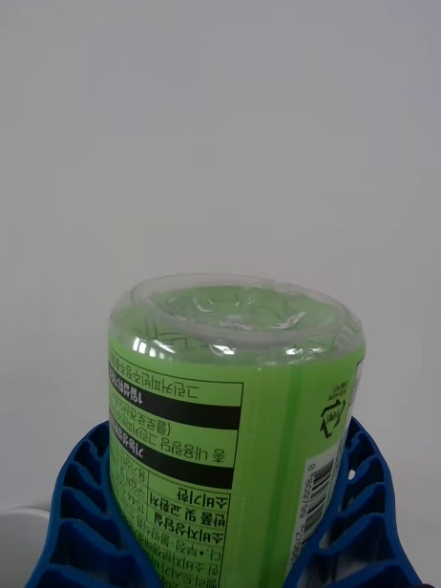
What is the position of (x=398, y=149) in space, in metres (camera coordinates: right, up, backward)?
(0.139, 0.113, -0.290)

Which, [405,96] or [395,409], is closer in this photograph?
[405,96]

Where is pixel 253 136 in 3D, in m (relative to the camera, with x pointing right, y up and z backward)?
(0.025, 0.122, -0.289)

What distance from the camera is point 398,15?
273 mm

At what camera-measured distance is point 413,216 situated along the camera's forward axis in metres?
0.30

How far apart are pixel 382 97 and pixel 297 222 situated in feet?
0.37

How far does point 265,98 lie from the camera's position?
0.925 ft

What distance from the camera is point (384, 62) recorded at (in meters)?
0.28

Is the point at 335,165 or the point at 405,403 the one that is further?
the point at 405,403

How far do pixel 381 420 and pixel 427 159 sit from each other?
0.767ft

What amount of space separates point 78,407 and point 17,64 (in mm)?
283

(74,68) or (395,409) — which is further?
(395,409)

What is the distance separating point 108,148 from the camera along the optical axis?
0.29 m

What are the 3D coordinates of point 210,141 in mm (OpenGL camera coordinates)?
(-8, 119, -292)

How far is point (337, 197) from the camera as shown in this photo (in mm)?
297

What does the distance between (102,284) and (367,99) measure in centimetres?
25.4

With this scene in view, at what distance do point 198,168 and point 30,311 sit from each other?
0.602ft

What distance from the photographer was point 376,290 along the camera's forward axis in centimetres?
31.7

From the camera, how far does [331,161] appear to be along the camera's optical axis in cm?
29.1

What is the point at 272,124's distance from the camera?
0.29 m

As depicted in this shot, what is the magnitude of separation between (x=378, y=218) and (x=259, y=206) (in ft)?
0.32
